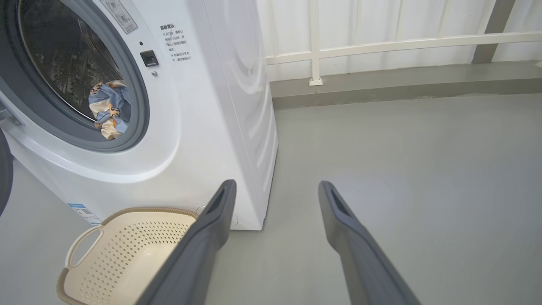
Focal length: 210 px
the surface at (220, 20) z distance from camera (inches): 13
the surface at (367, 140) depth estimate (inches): 30
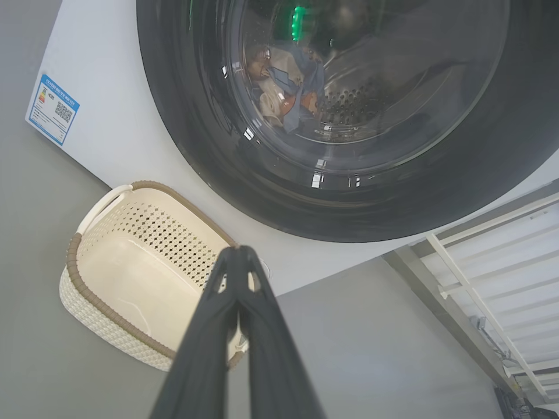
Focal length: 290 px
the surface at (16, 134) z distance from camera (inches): 16
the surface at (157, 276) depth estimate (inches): 19
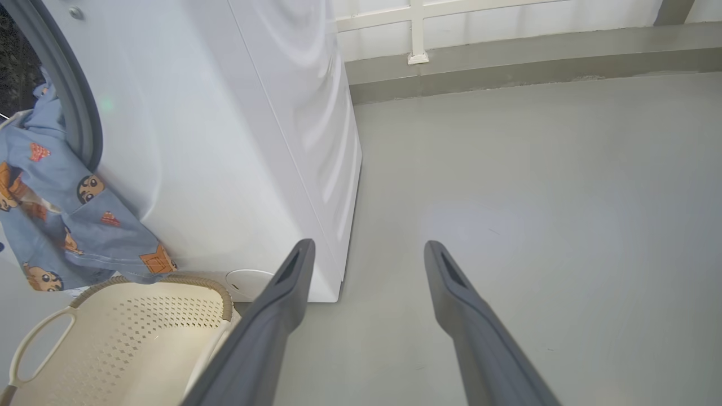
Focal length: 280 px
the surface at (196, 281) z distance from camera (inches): 14
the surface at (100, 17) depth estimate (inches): 7
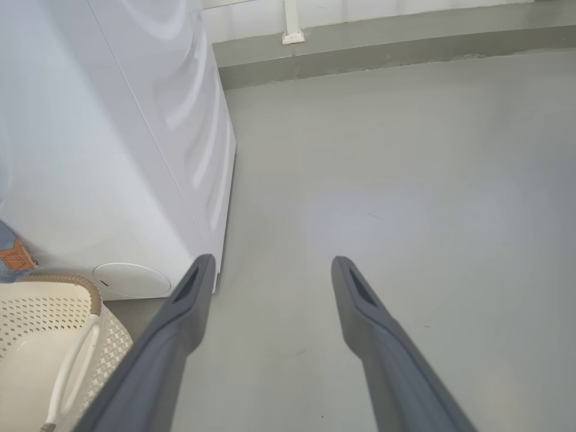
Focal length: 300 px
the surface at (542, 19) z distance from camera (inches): 34
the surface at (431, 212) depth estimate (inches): 20
